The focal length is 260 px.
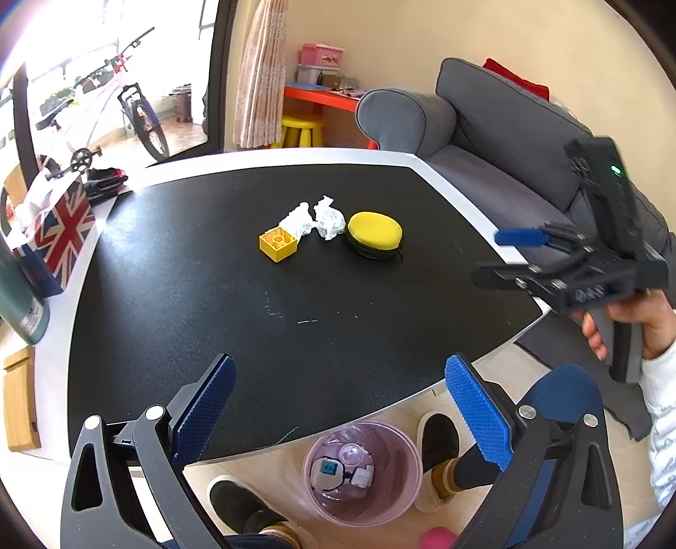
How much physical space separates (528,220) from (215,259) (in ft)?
2.525

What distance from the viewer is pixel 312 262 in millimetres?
302

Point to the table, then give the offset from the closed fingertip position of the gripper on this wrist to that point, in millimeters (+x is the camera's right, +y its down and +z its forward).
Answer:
(295, 321), offset (-43, -2, 116)

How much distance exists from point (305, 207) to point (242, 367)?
0.205 metres

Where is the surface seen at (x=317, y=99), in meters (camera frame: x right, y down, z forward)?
(-0.113, -0.897, 1.006)

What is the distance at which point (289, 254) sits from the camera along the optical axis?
0.963 feet

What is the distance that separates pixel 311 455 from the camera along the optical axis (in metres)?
0.358

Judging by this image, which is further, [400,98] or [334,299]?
[400,98]

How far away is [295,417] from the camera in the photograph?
0.617 ft

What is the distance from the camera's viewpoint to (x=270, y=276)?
275 mm

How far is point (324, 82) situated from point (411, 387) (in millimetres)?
1623

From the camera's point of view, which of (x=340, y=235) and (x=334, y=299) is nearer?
(x=334, y=299)

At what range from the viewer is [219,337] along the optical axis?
21.8cm

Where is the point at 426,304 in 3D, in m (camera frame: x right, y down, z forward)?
(0.100, 0.020, 0.293)

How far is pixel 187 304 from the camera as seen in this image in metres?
0.232

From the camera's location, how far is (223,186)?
14.86 inches

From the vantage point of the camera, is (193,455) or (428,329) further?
(428,329)

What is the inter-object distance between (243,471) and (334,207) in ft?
1.961

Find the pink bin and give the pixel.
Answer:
[406,504]
